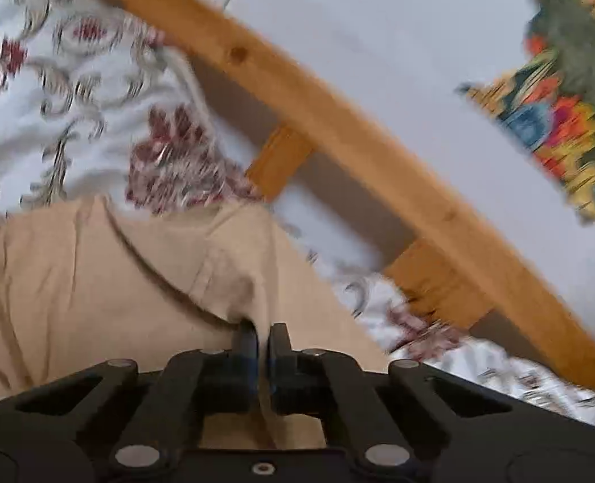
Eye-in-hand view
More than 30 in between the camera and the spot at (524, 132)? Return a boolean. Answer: False
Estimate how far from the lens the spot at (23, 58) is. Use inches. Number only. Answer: 13.0
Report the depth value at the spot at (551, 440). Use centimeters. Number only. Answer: 5.5
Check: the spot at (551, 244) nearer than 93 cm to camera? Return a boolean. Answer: True
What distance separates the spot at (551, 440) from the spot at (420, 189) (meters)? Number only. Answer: 0.387
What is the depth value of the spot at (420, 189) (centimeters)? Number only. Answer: 42.3
